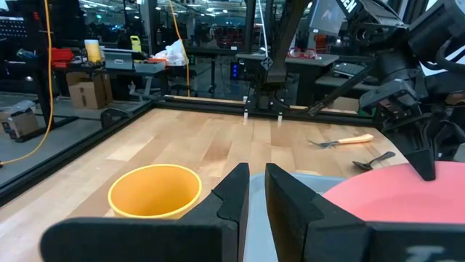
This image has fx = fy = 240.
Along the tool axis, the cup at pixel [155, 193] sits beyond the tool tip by 11.3 centimetres.
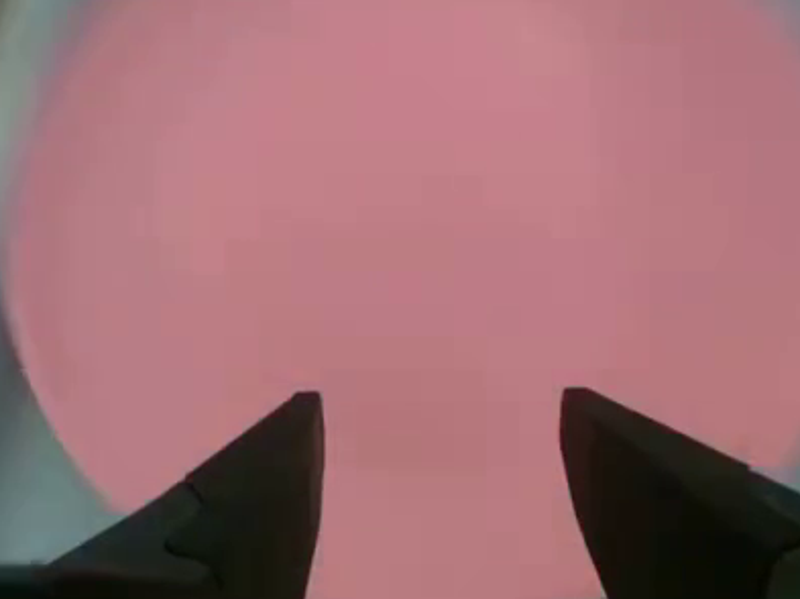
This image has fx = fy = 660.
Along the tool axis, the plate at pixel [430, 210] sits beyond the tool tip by 11.0 centimetres.
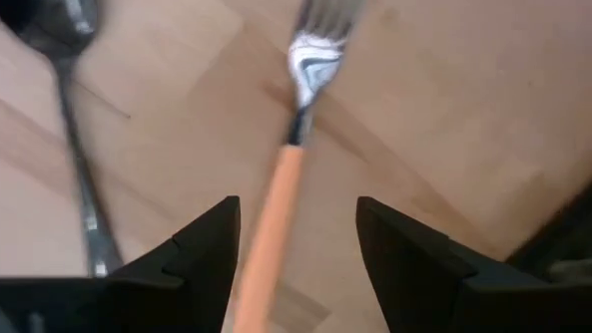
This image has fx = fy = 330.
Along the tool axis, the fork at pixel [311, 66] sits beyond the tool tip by 5.2 centimetres.
